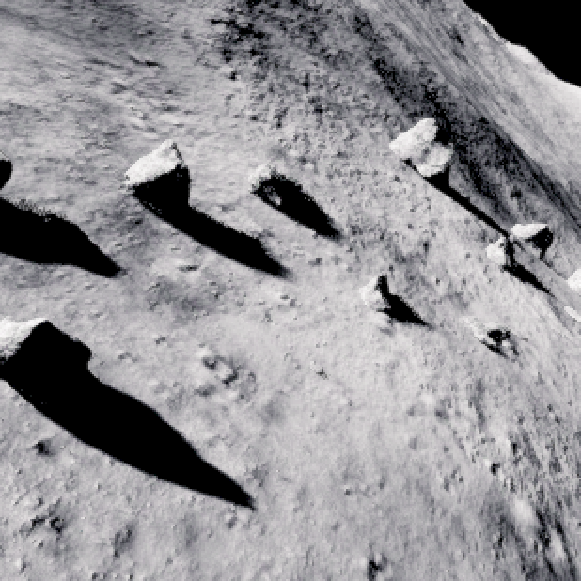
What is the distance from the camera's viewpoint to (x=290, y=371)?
17.3 m

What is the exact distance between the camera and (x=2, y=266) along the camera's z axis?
1445 cm

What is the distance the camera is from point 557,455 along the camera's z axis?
2347 centimetres

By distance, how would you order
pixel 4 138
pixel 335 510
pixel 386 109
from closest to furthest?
pixel 335 510 → pixel 4 138 → pixel 386 109

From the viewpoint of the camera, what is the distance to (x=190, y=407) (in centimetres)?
1361

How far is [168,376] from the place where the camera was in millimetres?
14112

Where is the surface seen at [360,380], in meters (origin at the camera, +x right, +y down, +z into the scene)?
(2.31, 2.75, 19.32)

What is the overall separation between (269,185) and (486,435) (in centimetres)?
1470

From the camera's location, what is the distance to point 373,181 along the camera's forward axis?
43.9 metres

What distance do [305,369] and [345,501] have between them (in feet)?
15.9

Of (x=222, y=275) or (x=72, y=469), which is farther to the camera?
(x=222, y=275)

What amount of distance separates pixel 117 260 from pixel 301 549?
9.34m

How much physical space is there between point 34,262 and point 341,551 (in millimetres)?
9512

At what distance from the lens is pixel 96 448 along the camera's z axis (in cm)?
1129

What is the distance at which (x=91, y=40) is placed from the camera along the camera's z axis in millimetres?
33284

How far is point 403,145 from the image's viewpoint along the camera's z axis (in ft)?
176

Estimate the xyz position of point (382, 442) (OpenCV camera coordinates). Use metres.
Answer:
(2.61, 4.04, 16.76)

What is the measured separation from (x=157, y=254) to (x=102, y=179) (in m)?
4.36

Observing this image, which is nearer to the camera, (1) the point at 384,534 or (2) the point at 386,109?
(1) the point at 384,534

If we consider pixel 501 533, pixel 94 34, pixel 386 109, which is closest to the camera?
pixel 501 533

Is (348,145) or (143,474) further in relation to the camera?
(348,145)

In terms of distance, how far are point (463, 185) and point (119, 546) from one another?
2480 inches

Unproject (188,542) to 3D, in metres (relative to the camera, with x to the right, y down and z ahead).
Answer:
(-1.53, 3.99, 10.66)
